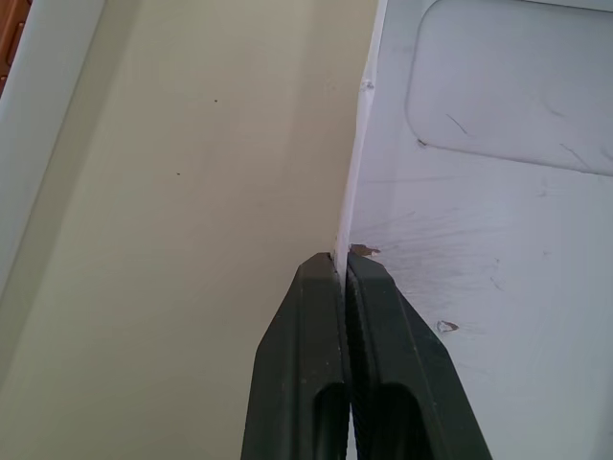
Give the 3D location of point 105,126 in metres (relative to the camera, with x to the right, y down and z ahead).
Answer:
(-0.060, -0.032, 0.116)

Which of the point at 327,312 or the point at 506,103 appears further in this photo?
the point at 506,103

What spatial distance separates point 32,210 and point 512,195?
0.144m

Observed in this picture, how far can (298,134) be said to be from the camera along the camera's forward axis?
0.113 m

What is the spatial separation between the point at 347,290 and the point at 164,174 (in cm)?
6.8

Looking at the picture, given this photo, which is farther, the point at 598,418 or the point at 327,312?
the point at 598,418

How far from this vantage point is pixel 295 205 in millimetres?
111

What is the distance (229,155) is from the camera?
4.46 inches

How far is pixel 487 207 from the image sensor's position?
11.0cm

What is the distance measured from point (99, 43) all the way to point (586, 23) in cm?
14.9

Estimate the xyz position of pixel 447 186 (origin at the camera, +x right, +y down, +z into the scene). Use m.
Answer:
(0.043, -0.013, 0.110)

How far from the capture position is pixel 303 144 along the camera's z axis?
112 mm

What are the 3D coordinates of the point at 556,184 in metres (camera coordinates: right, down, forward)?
(0.075, -0.013, 0.111)

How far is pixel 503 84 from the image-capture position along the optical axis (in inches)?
4.40

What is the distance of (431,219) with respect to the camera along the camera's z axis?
0.109 metres

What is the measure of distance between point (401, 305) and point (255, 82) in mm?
81

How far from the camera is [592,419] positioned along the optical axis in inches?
4.14

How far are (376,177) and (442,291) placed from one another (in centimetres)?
3.8

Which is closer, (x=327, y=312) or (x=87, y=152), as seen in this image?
(x=327, y=312)

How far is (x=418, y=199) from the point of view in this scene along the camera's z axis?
11.0cm

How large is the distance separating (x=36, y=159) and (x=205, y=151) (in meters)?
0.050
